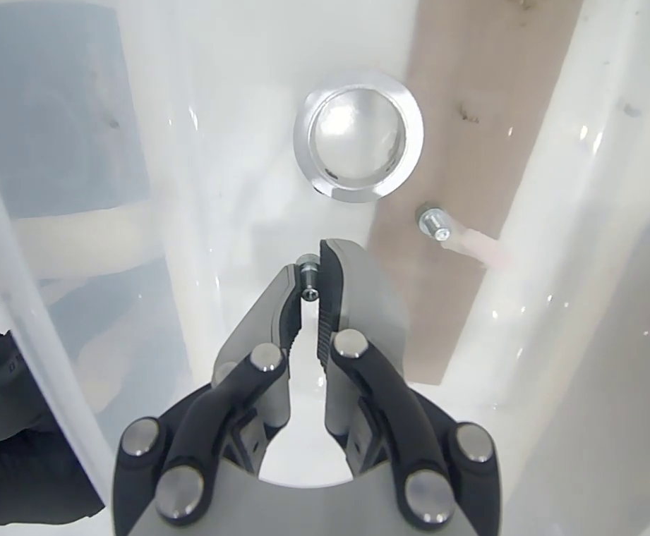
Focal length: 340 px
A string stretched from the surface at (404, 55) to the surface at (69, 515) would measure 38.5 inches.
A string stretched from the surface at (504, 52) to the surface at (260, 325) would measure 5.3 inches.
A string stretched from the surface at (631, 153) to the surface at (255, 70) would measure 6.4 inches.
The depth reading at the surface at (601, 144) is 5.7 inches.
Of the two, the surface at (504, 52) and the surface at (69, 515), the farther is the surface at (69, 515).
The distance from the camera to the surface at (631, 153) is 5.8 inches.
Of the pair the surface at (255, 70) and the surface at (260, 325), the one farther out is the surface at (255, 70).
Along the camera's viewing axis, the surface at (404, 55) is 5.1 inches out.
